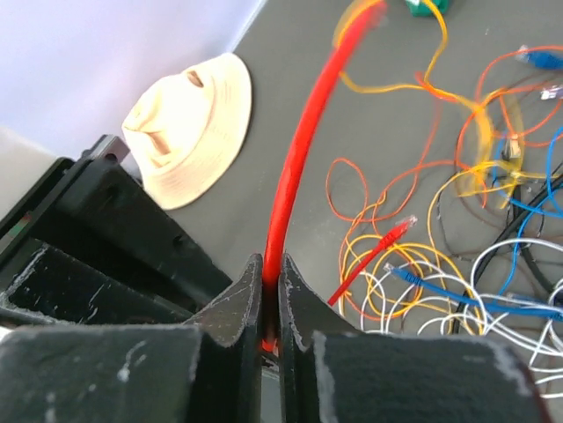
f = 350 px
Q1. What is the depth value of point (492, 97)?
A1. Maybe 367 mm.

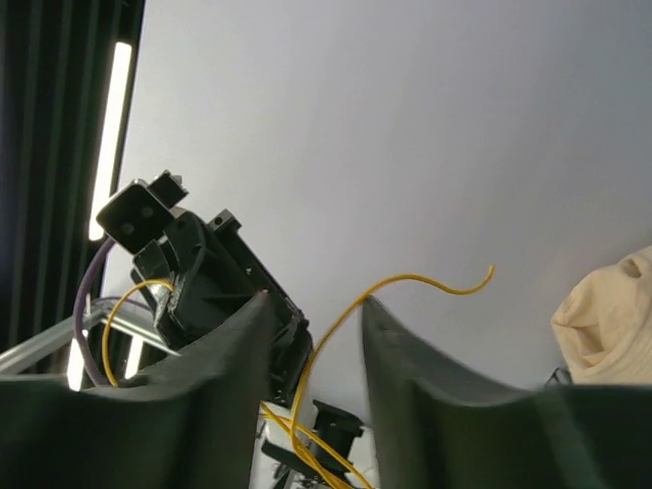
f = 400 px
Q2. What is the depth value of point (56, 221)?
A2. Maybe 2237 mm.

